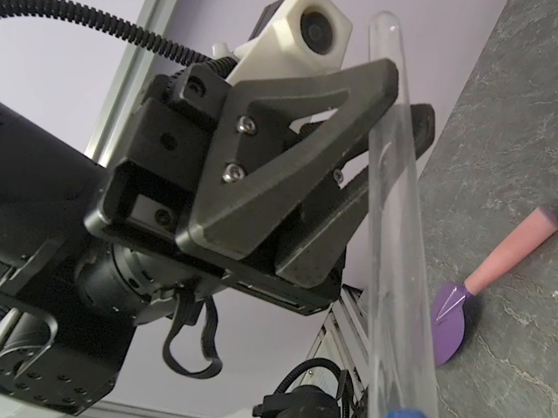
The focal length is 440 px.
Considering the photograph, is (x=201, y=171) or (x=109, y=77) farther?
(x=109, y=77)

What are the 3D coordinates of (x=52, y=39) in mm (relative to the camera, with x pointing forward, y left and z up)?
(584, 240, 176)

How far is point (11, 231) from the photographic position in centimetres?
20.8

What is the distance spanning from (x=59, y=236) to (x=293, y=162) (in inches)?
4.85

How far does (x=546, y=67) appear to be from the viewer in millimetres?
419

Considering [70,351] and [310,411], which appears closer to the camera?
[70,351]

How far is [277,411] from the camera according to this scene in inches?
16.19

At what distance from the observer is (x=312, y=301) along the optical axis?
180 millimetres

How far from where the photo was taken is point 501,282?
0.375 meters

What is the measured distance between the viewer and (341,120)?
13.4 cm

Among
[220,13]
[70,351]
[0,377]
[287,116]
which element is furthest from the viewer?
[220,13]

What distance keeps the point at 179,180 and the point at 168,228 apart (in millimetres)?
16

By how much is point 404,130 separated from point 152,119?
9.1 centimetres

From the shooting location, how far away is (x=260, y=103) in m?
0.171

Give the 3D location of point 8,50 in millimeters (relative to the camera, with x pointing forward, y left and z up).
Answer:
(587, 284, 162)

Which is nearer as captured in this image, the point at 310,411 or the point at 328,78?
the point at 328,78

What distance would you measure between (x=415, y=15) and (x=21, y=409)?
57.2 cm

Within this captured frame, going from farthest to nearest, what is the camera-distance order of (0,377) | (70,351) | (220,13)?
(220,13), (0,377), (70,351)

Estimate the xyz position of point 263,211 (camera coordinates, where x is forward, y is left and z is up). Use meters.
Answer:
(0.148, 0.004, -0.001)

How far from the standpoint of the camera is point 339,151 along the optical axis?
5.31 inches

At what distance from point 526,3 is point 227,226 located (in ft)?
1.745

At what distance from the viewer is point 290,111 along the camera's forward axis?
0.168 metres

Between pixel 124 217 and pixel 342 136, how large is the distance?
0.259ft
